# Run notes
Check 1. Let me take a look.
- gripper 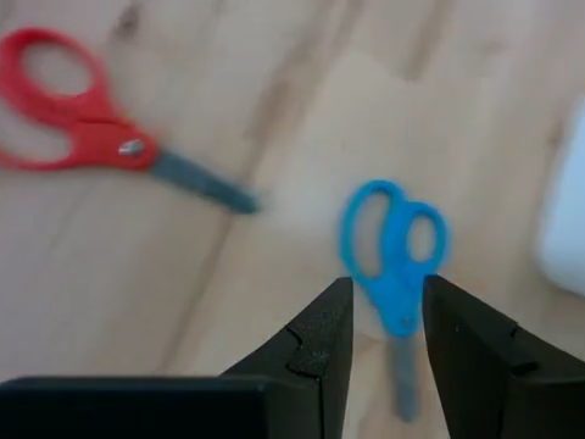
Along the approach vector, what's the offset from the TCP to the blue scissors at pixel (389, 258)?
8.6 cm.
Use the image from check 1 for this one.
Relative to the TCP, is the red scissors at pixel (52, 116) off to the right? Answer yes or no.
No.
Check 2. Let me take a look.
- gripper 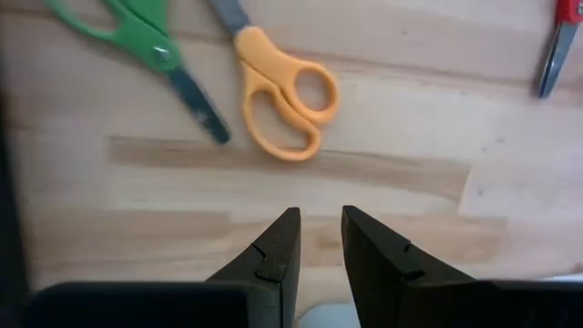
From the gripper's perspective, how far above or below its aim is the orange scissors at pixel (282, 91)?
Up 3.9 cm.
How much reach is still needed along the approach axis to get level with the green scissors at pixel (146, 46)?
5.7 cm.
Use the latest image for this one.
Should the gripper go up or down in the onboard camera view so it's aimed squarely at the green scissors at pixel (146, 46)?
Up.
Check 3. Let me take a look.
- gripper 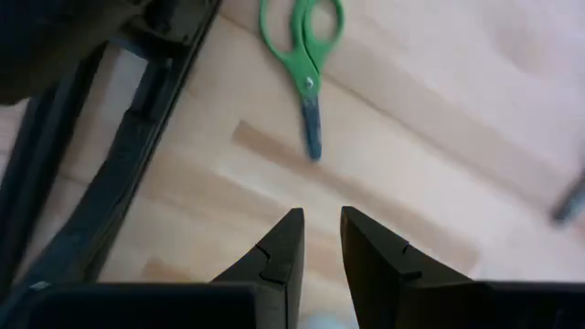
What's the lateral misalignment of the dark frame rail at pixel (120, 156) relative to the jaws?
Left 12.2 cm.
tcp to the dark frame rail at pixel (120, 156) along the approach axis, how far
8.1 cm.
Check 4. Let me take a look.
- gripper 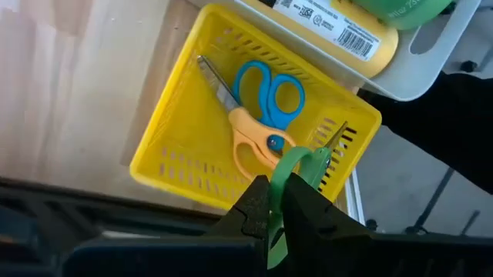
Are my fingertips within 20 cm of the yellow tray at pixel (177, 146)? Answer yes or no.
Yes.
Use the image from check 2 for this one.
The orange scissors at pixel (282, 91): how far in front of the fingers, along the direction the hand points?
7.1 cm.
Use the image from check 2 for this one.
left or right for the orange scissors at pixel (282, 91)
Left.
